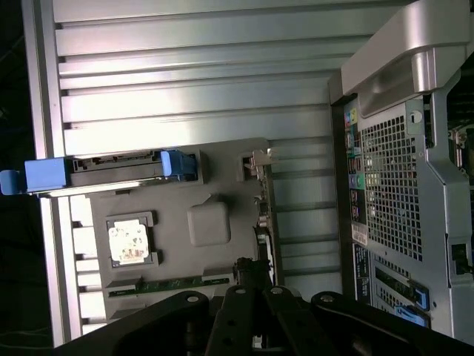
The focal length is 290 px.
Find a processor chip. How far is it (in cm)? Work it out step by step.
Pixel: (127, 235)
Endpoints: (126, 220), (130, 263)
Span in the image = √((130 − 126)² + (263 − 220)²) = 43 px
Real span ≈ 5.0 cm
Distance from the camera = focal length × real span ÷ span in the image = 290 × 5.0 ÷ 43 = 33.7 cm
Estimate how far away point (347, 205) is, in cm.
33.6
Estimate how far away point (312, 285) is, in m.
0.357
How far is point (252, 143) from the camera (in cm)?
34.7
